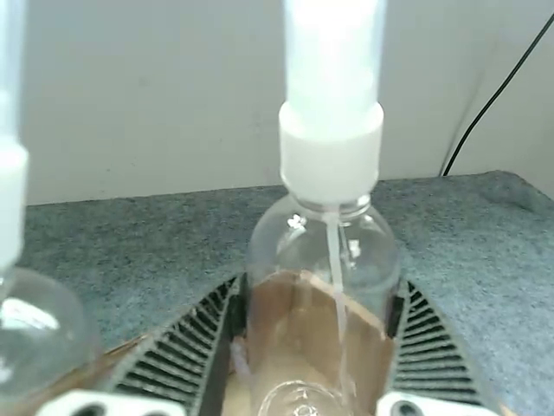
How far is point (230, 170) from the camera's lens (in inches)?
12.72

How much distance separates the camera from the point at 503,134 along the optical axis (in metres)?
0.409

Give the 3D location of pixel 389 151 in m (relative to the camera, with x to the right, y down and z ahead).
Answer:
(0.097, -0.055, 0.370)

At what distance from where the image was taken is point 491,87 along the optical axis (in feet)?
1.229

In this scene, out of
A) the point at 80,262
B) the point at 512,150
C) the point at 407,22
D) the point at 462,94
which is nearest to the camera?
the point at 80,262

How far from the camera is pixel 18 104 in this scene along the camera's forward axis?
0.815 ft

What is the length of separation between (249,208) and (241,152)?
47 millimetres

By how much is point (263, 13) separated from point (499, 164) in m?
0.307

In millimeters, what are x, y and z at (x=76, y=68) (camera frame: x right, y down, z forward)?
(-134, -90, 250)

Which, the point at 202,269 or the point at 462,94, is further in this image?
the point at 462,94

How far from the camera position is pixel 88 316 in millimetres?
195

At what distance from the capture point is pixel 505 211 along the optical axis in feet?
1.129

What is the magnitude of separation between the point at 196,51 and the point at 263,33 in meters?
0.049

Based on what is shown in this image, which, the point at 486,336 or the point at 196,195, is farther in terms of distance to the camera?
the point at 196,195

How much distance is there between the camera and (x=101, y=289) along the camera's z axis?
213mm

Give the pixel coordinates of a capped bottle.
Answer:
(325,234)

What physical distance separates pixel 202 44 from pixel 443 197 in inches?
9.57

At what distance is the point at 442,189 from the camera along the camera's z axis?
37.3 cm
